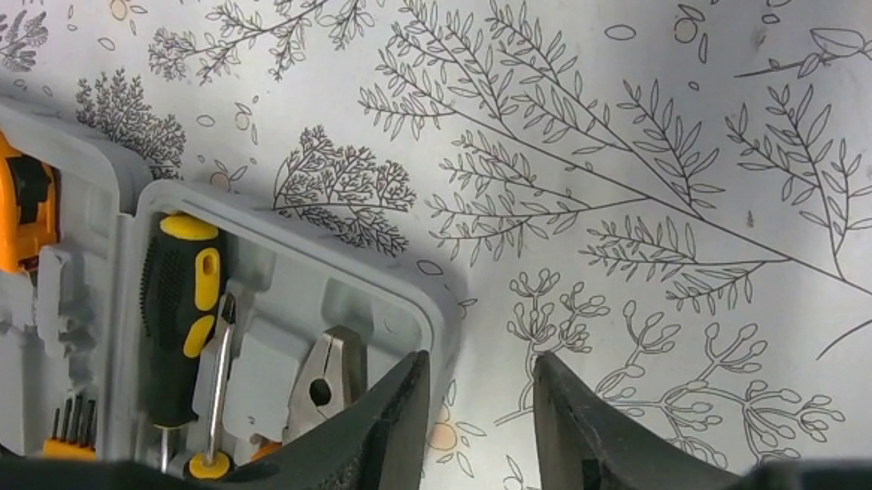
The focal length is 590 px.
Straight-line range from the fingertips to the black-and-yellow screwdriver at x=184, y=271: 112 mm.
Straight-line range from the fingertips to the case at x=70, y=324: 191 mm.
